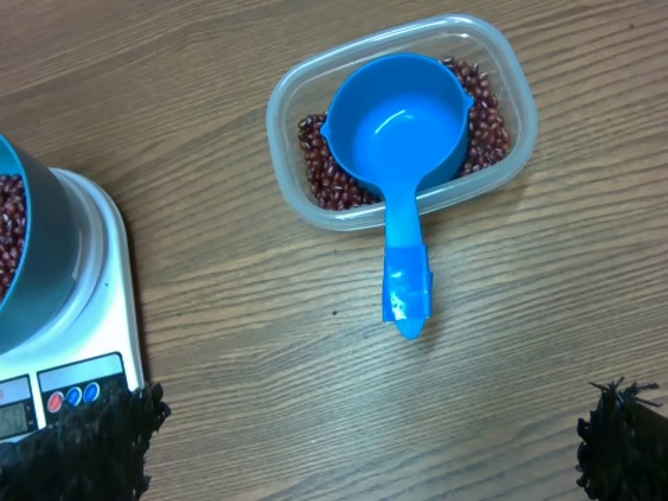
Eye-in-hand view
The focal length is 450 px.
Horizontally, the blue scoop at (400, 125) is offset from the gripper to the right.
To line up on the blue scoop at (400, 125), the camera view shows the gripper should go up.
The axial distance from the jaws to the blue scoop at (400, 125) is 0.251 metres.
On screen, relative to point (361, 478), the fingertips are higher.
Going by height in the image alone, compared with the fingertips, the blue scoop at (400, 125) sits higher.
